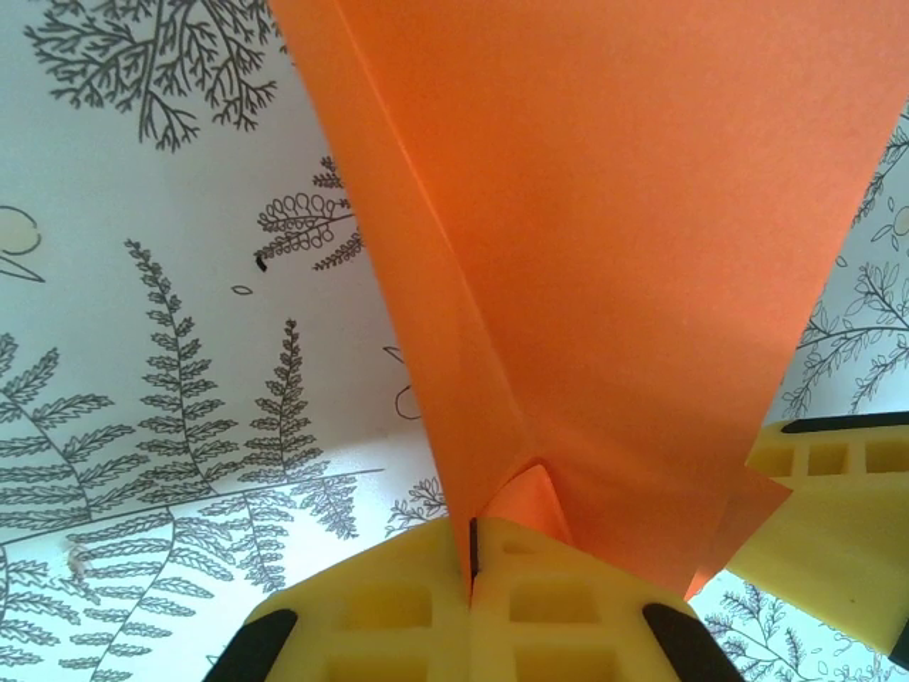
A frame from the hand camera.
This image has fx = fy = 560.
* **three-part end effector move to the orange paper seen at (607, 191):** right: 0.9 inches, up: 2.1 inches, forward: 1.0 inches
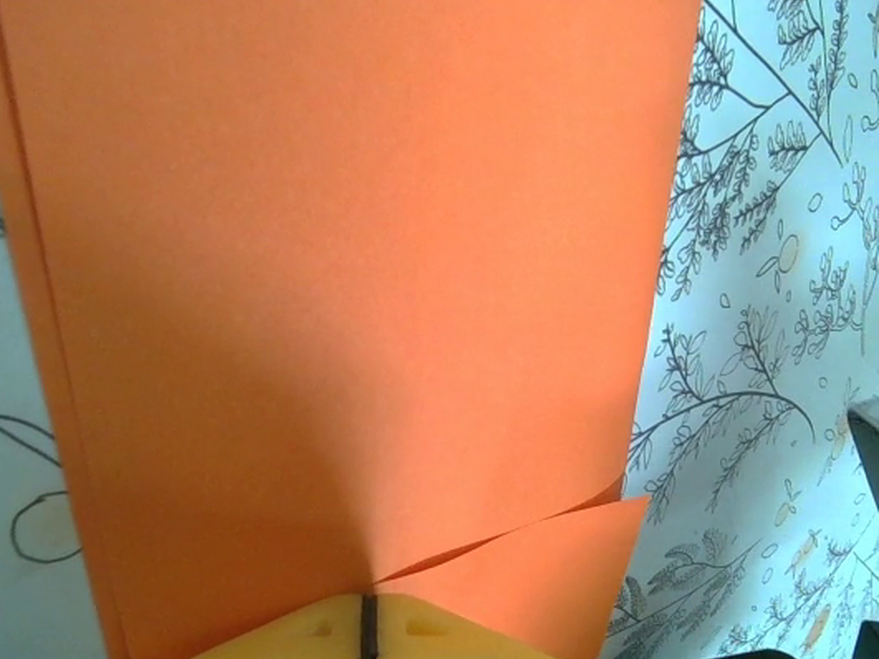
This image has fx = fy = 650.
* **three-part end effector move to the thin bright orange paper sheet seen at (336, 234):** left: 0.2 inches, up: 2.2 inches, forward: 0.2 inches
